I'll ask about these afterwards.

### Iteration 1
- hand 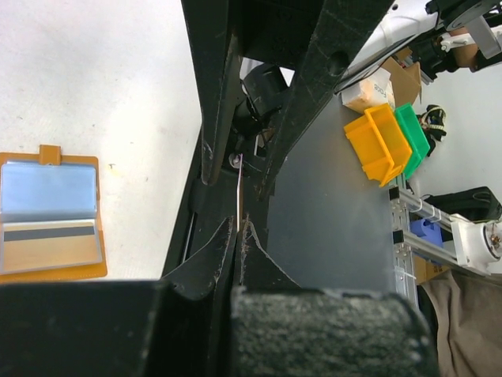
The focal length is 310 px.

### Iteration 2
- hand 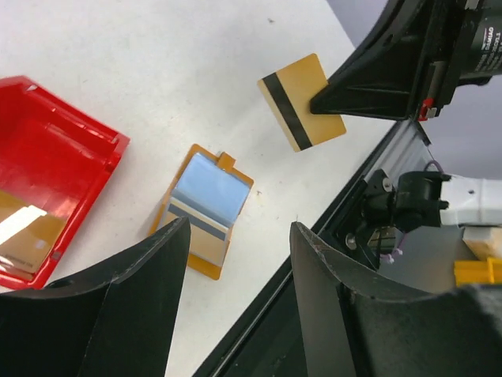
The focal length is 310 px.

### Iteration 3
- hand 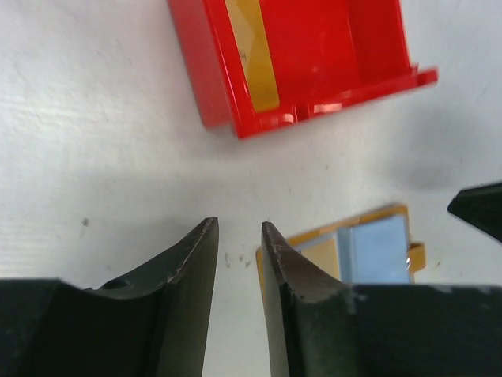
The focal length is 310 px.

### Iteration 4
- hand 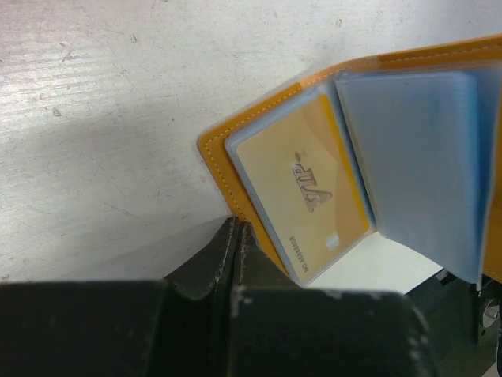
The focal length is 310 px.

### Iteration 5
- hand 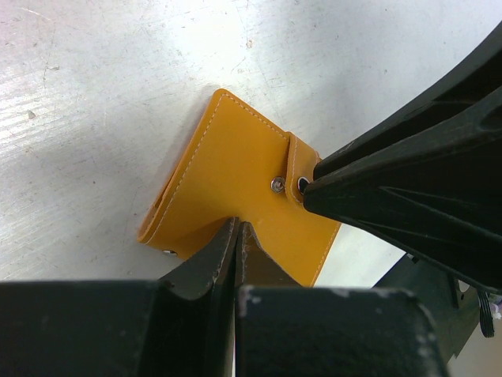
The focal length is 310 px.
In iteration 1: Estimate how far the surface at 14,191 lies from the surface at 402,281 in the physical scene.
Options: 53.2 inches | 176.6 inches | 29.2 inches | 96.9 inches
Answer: 29.2 inches
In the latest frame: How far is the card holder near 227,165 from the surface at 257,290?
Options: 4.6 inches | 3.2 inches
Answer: 4.6 inches
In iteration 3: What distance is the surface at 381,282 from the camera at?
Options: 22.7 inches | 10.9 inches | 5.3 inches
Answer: 10.9 inches
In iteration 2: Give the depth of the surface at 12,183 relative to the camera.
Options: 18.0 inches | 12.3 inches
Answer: 12.3 inches
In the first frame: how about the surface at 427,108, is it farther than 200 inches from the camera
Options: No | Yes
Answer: No
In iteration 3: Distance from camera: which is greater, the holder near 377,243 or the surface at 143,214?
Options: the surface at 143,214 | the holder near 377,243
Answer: the holder near 377,243
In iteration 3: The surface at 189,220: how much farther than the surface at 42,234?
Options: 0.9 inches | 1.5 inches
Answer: 1.5 inches
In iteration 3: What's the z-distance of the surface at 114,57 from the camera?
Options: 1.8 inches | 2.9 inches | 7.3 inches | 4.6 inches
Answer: 7.3 inches
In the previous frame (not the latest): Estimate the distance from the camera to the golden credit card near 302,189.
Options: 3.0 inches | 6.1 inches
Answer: 6.1 inches
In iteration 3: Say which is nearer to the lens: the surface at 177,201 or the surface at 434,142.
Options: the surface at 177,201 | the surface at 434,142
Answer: the surface at 177,201
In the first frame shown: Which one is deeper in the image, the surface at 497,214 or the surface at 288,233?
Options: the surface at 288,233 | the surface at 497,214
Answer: the surface at 497,214
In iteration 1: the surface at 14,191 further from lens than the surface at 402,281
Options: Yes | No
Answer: No
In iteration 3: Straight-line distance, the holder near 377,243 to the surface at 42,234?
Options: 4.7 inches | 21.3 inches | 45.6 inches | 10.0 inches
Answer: 10.0 inches
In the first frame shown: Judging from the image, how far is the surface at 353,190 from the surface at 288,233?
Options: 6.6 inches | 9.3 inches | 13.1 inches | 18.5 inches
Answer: 9.3 inches
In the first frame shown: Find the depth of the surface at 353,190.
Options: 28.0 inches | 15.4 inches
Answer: 28.0 inches
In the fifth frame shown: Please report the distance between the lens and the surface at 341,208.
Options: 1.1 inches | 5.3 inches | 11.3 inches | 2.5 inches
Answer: 5.3 inches
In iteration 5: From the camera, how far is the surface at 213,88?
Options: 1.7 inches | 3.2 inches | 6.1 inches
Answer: 6.1 inches
